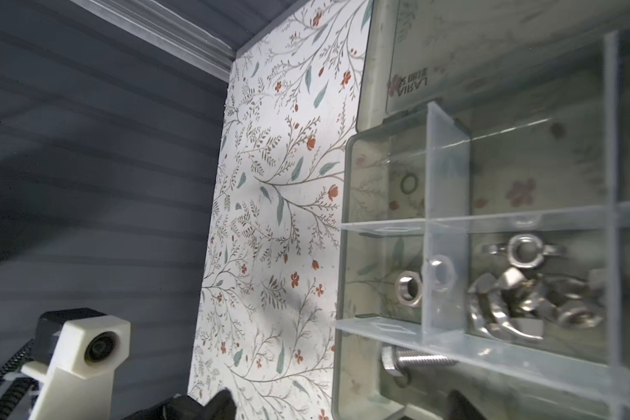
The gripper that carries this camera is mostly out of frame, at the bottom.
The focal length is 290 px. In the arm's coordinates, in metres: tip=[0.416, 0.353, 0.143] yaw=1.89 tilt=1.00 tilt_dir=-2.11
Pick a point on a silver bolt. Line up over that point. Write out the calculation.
Silver bolt: at (400, 358)
Spot straight below the gripper: (478, 359)
Offset right in the image ≈ -0.047 m
Offset up in the image ≈ -0.001 m
Image right, in the arm's axes = (cos(yaw), sin(yaw)) = (cos(1.89), sin(1.89)) = (-0.314, 0.949)
Image up, in the arm's axes = (-sin(yaw), cos(yaw)) = (-0.949, -0.314)
Move = offset right × image right + offset up × image up = -0.047 × (-0.314, 0.949) + (-0.001) × (-0.949, -0.314) = (0.016, -0.044) m
New position = tip + move = (0.416, 0.353) + (0.016, -0.044) = (0.432, 0.309) m
Length of the move = √(0.016² + (-0.044)²) = 0.047 m
Lined up before moving (within 0.02 m)? 0.047 ≥ 0.02, so no
